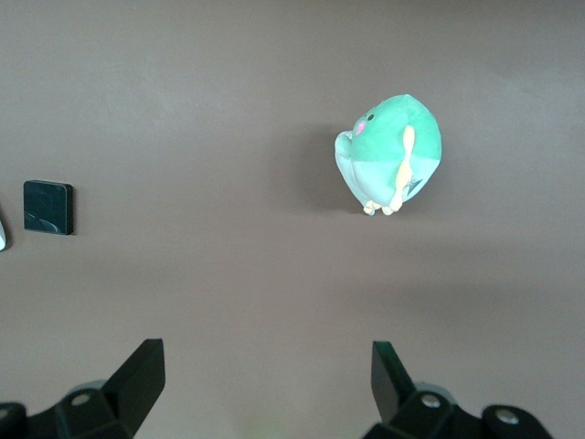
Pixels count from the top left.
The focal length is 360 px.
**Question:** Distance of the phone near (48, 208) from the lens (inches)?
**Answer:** About 22.6 inches

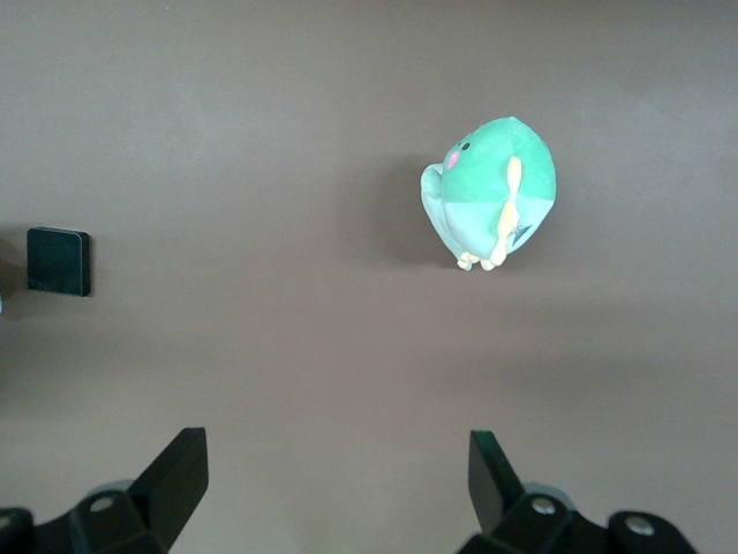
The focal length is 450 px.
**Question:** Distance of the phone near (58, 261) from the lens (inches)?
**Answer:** About 22.6 inches

